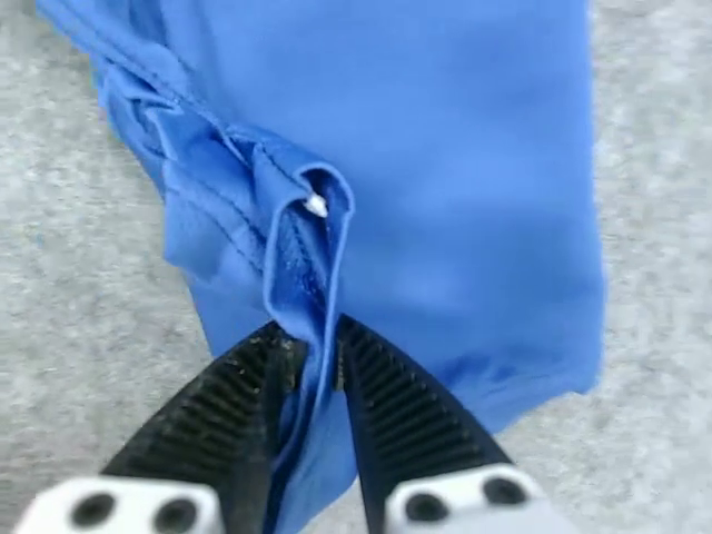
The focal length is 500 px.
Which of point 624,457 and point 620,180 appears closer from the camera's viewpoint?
point 620,180

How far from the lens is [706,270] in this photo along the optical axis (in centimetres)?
19.0

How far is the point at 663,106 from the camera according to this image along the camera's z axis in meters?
0.161

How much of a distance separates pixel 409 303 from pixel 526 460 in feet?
0.366

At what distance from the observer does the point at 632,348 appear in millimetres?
203

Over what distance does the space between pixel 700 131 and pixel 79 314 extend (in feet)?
0.703

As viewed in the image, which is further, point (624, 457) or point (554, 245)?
point (624, 457)

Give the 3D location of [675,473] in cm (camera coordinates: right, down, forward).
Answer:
(15.7, 10.3, 24.4)

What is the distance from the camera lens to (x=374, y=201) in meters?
0.158

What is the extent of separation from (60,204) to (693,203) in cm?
20.9

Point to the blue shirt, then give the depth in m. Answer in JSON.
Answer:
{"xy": [445, 166], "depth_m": 0.156}

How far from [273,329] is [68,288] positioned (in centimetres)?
8.3

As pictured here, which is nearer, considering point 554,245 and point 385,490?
point 385,490

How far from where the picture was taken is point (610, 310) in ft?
0.637

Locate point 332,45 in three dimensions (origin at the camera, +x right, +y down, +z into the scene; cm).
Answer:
(-0.5, -6.0, 14.0)

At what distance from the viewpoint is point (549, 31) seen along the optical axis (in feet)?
0.473

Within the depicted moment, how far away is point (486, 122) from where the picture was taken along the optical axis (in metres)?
0.154

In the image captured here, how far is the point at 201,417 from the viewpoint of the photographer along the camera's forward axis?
3.63 inches
